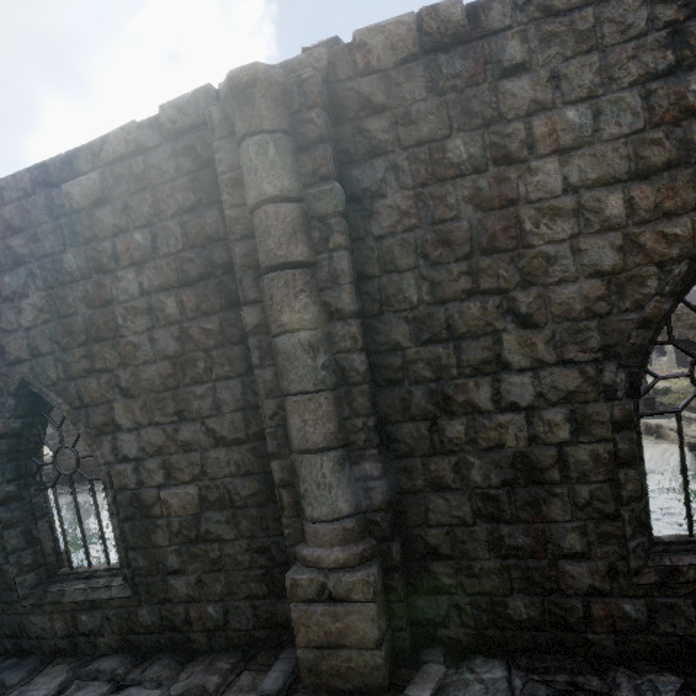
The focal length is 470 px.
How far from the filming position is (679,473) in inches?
903

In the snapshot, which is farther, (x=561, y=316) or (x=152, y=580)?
(x=152, y=580)

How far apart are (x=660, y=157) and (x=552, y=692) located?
5.28m

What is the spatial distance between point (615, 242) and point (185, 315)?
4.81 meters

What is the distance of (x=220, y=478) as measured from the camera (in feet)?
19.2

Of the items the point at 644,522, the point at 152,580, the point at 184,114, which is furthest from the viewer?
the point at 152,580

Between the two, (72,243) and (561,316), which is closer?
(561,316)

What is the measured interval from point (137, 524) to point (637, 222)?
6896 mm

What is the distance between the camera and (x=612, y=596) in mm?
4761

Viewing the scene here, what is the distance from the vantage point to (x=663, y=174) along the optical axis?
467cm

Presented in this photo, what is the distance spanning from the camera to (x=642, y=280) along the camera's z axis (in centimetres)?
471

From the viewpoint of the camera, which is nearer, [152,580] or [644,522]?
[644,522]

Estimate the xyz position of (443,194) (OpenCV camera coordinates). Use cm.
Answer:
(99, -159, 514)

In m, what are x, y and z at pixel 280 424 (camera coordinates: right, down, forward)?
(-0.79, 0.90, 5.27)

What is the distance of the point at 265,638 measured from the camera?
19.0ft

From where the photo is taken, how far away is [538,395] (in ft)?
16.2

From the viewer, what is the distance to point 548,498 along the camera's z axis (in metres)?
4.93

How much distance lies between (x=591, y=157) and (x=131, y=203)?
5.20m

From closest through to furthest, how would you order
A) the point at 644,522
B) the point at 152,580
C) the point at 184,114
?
the point at 644,522 < the point at 184,114 < the point at 152,580

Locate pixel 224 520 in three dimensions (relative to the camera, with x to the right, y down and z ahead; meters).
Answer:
(-1.62, 2.27, 5.85)

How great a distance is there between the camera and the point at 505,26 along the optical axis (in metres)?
4.96

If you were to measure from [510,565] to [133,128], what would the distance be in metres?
6.75

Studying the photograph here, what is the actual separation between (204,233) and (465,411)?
3730 mm
